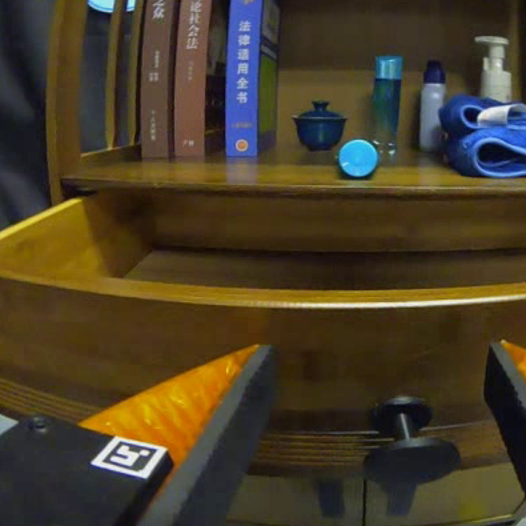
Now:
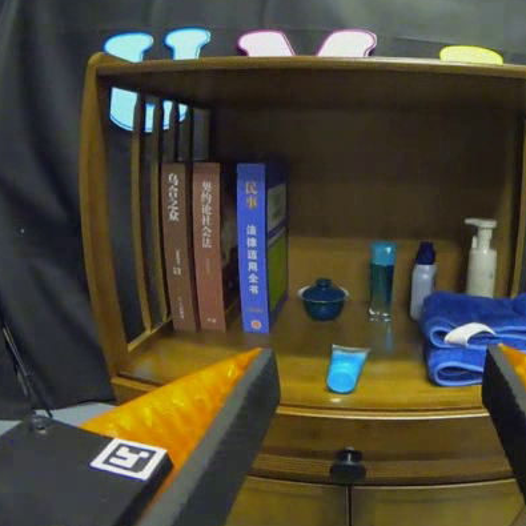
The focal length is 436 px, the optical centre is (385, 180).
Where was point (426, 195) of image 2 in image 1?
[428, 24]
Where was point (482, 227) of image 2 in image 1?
[494, 44]
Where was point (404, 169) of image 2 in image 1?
[404, 3]
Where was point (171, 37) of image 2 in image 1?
out of view
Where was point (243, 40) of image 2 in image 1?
out of view
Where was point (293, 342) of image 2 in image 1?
[286, 159]
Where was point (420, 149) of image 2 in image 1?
out of view
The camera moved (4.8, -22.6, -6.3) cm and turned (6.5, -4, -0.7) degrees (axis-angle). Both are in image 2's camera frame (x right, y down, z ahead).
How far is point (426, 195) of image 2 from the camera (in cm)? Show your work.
Match in image 1: (428, 24)
Lens distortion: too large to triangulate
Depth by eye: about 73.4 cm
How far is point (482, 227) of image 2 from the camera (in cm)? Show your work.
Match in image 1: (494, 44)
Lens distortion: too large to triangulate
Depth by eye: about 63.5 cm
